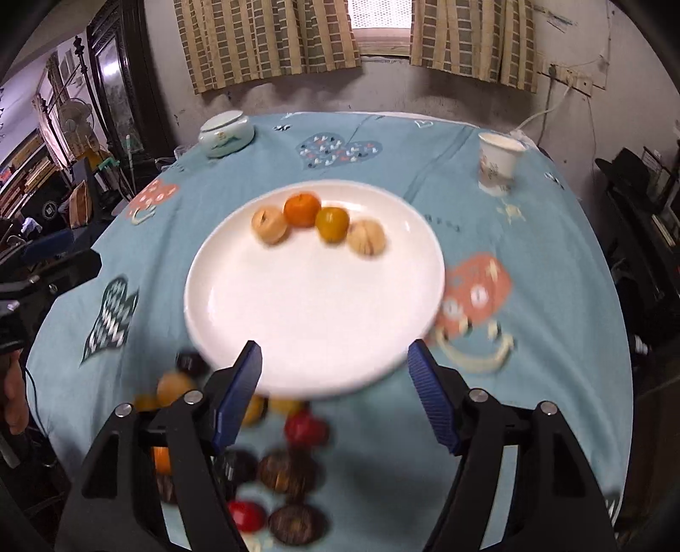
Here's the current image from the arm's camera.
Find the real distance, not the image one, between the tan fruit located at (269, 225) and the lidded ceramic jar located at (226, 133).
0.360 m
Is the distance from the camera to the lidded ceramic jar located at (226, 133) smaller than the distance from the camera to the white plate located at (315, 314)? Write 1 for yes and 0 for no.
0
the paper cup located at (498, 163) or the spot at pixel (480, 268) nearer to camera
The spot at pixel (480, 268)
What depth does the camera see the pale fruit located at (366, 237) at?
0.253 m
